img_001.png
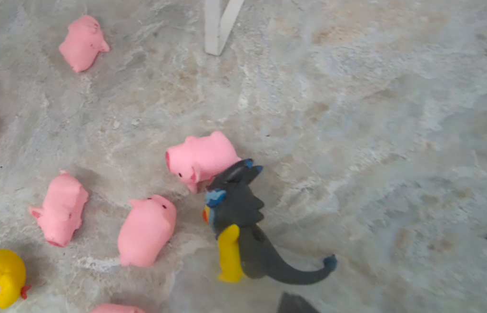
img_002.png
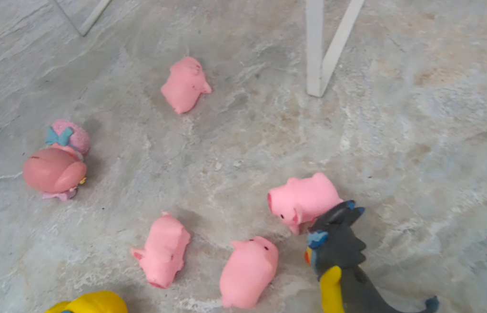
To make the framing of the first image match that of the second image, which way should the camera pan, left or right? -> left
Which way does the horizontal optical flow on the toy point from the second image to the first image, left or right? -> left
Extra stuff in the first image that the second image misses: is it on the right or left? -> right
